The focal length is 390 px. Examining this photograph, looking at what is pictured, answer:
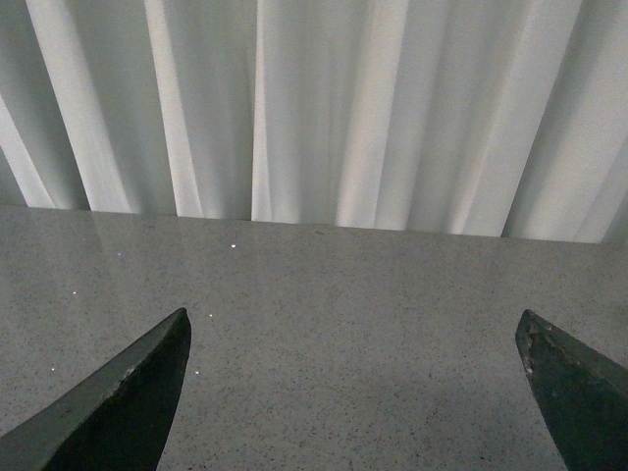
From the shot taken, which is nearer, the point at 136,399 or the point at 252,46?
the point at 136,399

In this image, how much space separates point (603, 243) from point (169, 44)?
0.74 meters

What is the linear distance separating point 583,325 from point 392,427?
0.30 m

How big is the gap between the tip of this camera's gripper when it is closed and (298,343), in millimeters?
358

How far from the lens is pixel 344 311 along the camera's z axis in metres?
0.49

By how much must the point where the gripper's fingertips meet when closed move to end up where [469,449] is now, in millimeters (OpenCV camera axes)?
(129, 163, 241)

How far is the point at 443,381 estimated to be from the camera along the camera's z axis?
405 mm

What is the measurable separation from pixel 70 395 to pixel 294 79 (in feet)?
1.80

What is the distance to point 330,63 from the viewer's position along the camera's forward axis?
56.6 centimetres

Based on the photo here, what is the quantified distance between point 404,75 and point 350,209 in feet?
0.74

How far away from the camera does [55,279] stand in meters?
0.53

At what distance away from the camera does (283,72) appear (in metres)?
0.54

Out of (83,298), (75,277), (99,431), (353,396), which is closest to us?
(99,431)

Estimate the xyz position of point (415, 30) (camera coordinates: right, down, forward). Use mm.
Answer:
(132, -272, 502)

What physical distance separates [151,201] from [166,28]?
0.31 metres

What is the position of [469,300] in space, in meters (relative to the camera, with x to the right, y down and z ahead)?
(0.208, 0.079, 0.520)

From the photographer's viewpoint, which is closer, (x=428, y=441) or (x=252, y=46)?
(x=428, y=441)

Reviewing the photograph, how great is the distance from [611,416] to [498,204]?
623 mm

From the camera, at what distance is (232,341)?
44.7 centimetres

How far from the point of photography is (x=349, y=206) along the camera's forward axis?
2.172ft

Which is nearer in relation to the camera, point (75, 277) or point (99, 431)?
point (99, 431)

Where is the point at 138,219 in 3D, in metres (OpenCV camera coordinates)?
(-0.306, -0.039, 0.683)

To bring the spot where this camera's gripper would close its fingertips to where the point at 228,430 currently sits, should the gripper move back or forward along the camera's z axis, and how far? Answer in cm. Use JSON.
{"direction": "forward", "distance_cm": 25.3}

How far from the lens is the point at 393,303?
50.9 centimetres

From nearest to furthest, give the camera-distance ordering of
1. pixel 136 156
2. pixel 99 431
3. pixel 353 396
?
pixel 99 431 < pixel 353 396 < pixel 136 156

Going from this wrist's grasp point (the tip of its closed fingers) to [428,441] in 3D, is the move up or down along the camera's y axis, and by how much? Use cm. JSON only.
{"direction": "down", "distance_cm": 15.8}

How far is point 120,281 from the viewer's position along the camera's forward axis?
0.53m
